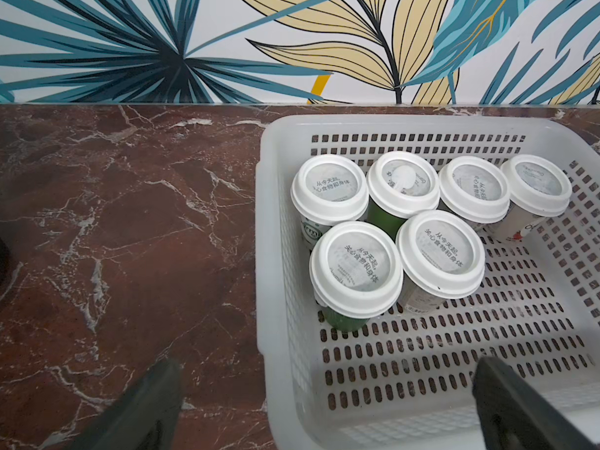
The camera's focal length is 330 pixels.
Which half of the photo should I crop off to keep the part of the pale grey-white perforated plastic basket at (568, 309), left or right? left
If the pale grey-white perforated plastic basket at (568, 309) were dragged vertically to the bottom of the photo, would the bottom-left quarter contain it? no
